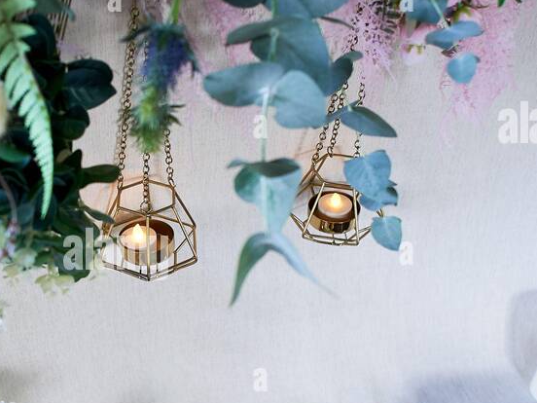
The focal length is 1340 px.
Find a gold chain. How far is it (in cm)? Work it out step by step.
Location: (127, 93)
Opposite edges: (119, 186), (135, 1)
Apparent size = √((135 - 119)² + (186 - 1)²) = 186 px
Real size ≈ 14.8 cm
Distance from the camera = focal length × real size / apparent size = 1340 × 14.8 / 186 = 106.6 cm
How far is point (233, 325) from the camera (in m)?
1.278
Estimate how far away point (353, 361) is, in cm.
133.9
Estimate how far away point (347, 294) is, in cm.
130.6
